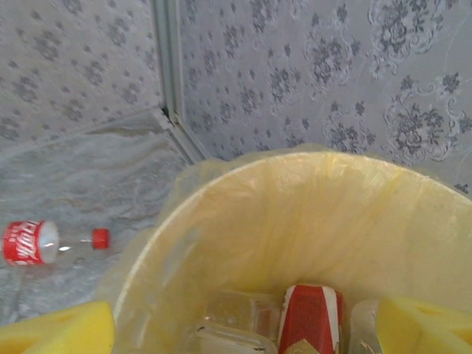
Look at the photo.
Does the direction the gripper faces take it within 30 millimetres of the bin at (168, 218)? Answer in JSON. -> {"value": false}
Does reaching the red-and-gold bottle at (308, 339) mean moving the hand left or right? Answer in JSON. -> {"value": "right"}
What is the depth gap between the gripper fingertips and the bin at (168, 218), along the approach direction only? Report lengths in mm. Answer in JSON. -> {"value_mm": 88}
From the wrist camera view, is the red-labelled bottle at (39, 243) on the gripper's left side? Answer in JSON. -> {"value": true}
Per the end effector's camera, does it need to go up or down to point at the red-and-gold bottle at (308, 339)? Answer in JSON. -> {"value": "down"}
